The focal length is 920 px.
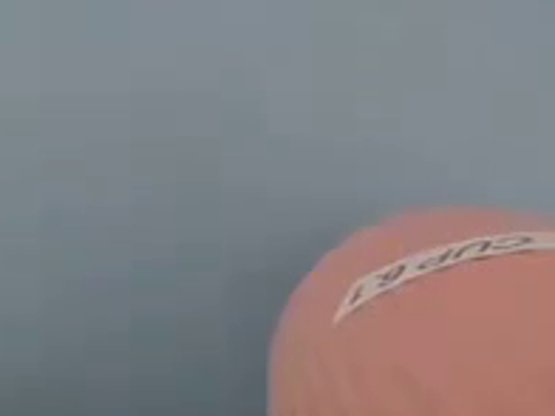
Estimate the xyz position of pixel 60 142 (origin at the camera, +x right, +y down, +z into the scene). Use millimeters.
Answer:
(-41, -12, 172)

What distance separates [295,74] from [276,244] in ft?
0.10

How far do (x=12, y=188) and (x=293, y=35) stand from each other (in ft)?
0.20

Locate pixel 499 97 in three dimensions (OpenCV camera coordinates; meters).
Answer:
(0.041, -0.020, 0.181)

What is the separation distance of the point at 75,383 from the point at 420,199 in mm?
74

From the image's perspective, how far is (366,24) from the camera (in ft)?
0.59

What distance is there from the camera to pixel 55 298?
169mm

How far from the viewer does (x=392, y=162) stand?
0.18 meters

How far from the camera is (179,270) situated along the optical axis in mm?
172

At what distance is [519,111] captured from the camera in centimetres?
18.1

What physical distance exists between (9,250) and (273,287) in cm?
5.0

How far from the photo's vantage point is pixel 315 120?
0.582 ft

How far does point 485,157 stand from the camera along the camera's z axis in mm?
179

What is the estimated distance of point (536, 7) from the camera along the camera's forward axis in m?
0.18

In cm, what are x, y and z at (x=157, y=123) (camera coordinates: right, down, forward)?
(-2.3, -1.6, 17.4)

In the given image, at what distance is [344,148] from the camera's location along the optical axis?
0.18 m

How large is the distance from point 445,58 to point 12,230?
0.287ft
